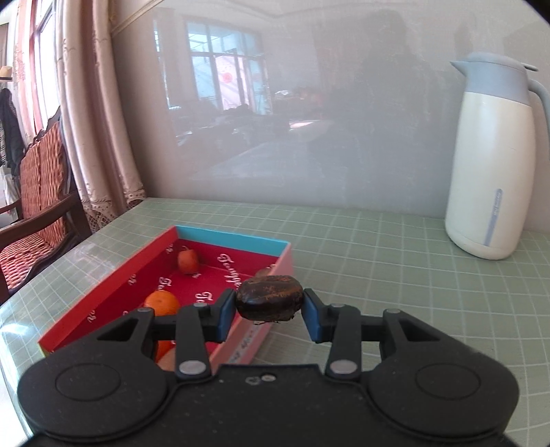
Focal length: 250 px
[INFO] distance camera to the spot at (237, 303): 4.7 in
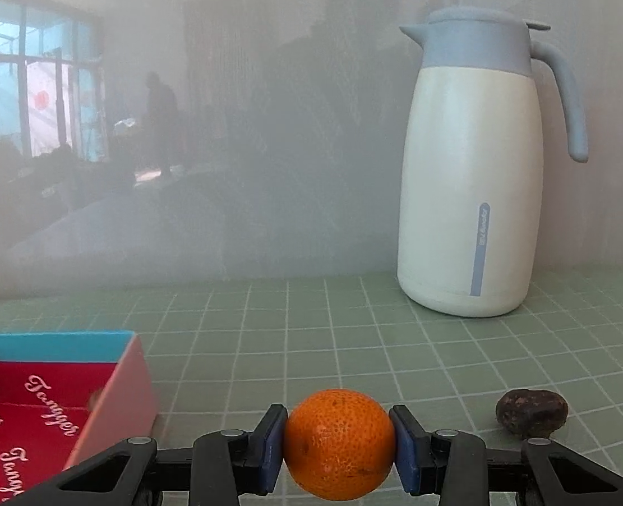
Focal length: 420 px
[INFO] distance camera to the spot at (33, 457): 7.5 in
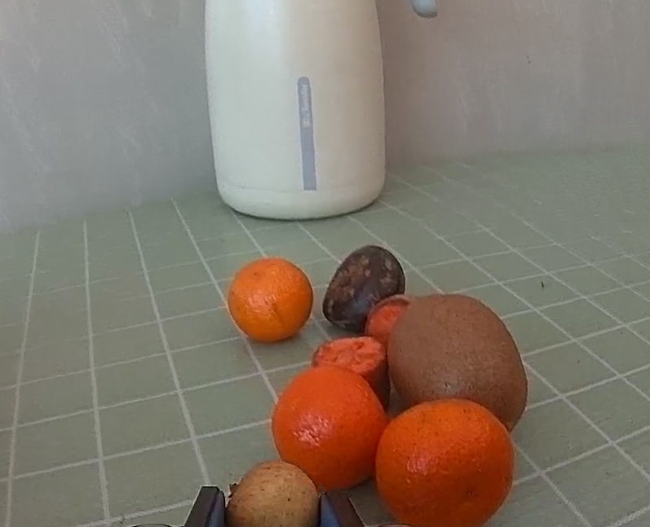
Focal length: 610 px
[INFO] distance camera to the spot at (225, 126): 16.7 in
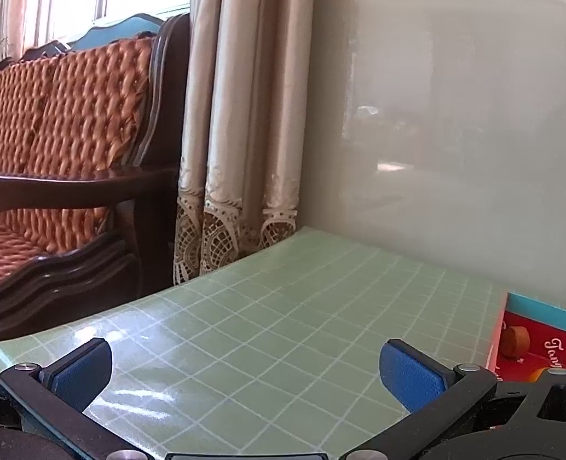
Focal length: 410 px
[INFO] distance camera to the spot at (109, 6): 45.8 in
